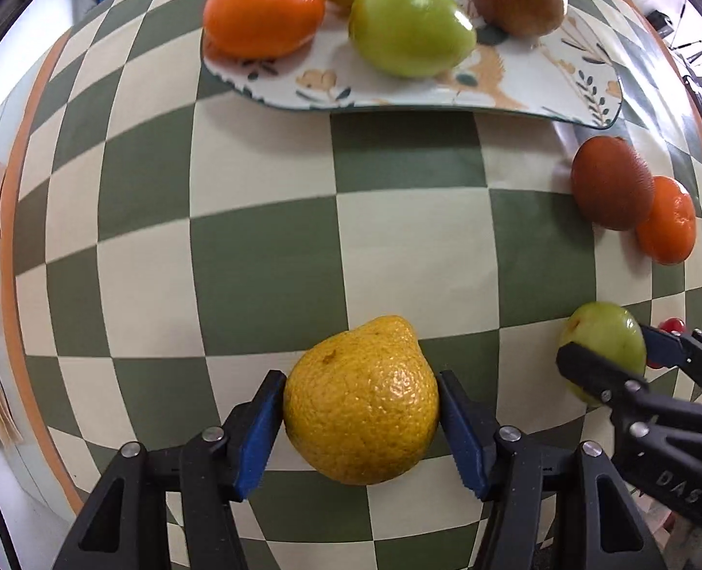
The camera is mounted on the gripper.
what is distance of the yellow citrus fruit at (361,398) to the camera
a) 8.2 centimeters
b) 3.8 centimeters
a
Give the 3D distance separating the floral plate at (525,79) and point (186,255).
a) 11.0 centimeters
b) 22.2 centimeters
b
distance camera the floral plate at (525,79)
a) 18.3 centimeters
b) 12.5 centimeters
b
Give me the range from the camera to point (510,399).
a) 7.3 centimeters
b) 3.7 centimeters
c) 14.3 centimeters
c
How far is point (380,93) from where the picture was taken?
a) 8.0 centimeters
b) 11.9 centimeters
b
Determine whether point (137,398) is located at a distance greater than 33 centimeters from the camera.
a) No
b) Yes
a
